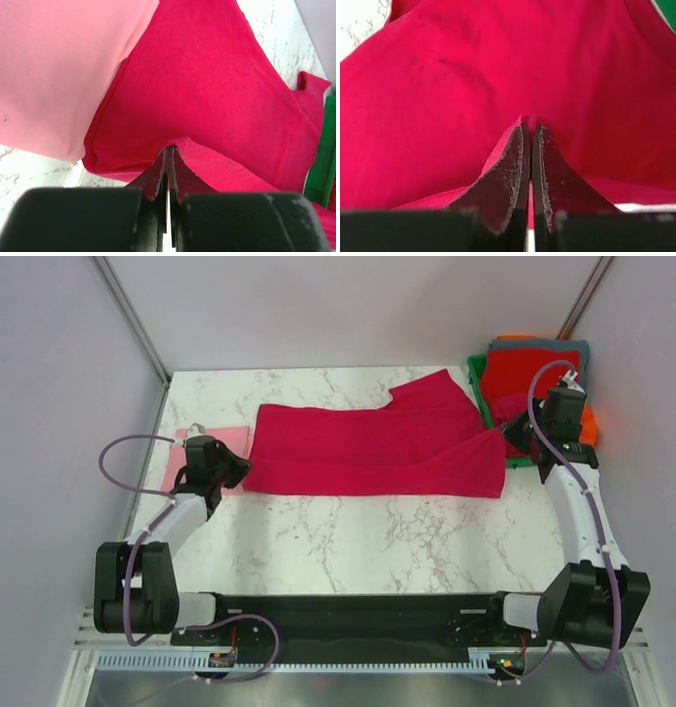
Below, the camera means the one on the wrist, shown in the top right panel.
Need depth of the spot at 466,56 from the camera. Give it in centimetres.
42.0cm
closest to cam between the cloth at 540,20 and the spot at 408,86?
the cloth at 540,20
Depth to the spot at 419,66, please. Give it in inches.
18.2in
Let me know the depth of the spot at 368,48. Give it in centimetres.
48.6cm
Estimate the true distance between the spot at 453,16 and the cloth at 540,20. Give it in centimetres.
10.2cm
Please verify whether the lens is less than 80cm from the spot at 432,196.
yes
